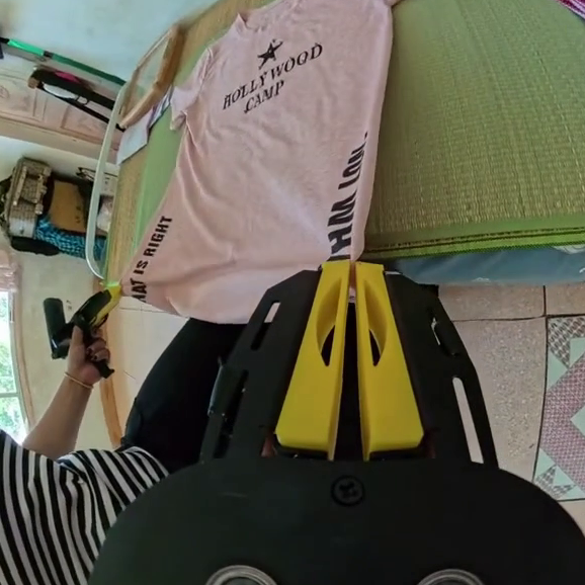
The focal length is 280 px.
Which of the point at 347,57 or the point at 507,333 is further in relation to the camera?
the point at 507,333

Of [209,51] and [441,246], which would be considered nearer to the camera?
[441,246]

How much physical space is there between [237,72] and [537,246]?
1.963 ft

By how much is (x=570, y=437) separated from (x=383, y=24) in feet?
3.043

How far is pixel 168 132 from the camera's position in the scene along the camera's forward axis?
2.113ft

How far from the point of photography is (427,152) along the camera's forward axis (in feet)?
0.787

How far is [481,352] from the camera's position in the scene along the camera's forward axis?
569 mm

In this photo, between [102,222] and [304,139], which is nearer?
[304,139]

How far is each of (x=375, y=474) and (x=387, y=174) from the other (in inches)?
11.26

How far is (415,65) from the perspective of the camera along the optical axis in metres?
0.244

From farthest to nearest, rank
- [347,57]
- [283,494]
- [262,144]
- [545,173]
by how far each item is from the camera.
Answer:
[262,144] → [347,57] → [545,173] → [283,494]

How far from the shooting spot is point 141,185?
28.33 inches

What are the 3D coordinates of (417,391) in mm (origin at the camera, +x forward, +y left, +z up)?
(66, -31, -26)

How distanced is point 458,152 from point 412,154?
0.049 meters

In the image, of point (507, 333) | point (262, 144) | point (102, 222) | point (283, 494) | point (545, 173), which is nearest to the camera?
point (283, 494)

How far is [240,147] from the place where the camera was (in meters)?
0.430

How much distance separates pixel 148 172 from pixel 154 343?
1199 millimetres

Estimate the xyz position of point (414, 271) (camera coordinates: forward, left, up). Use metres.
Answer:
(0.269, -0.123, 0.020)

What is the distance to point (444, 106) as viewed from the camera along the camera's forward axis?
0.225m

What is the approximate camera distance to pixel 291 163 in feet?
1.158

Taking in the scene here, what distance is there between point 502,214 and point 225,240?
0.361 metres

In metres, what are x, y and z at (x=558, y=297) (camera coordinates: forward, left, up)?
(0.448, -0.584, -0.023)

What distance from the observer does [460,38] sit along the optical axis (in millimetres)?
202
